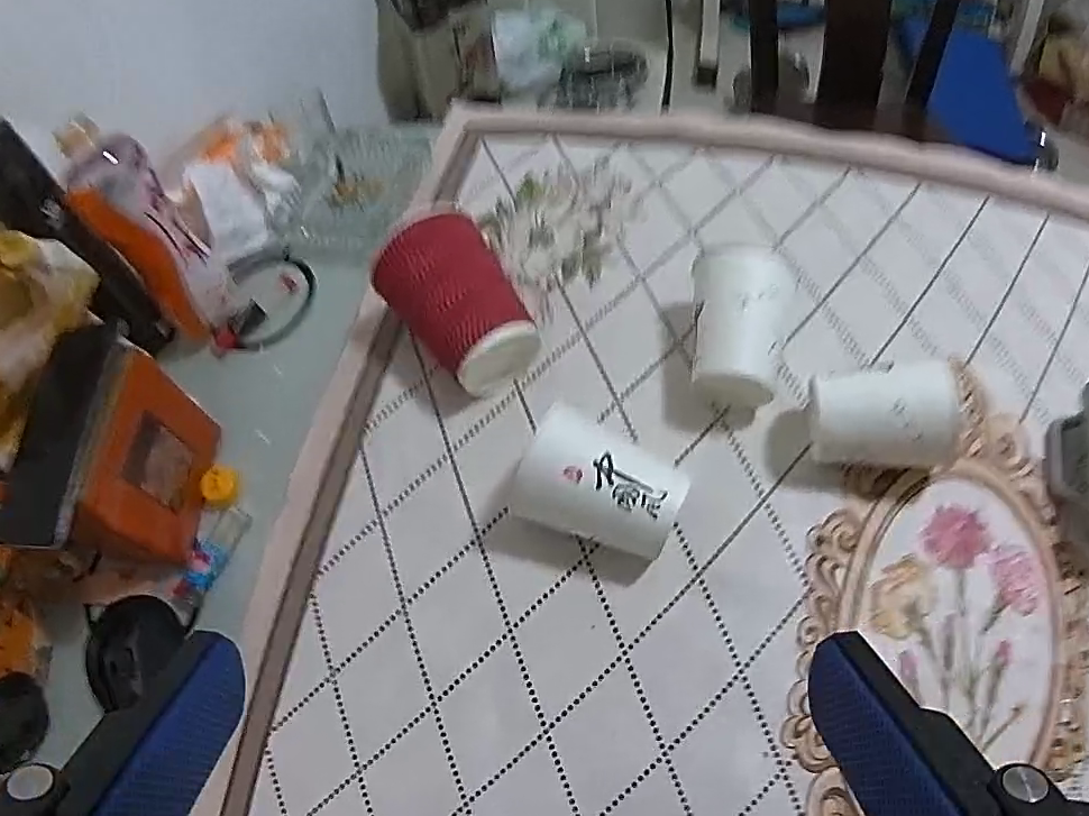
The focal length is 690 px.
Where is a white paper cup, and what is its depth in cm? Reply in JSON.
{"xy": [587, 480], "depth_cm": 36.4}
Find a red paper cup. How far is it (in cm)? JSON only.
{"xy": [438, 273], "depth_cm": 43.4}
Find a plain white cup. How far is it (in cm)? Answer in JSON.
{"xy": [743, 289], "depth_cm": 40.5}
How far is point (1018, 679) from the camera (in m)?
0.320
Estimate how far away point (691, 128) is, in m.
0.565
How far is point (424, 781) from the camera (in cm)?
35.8
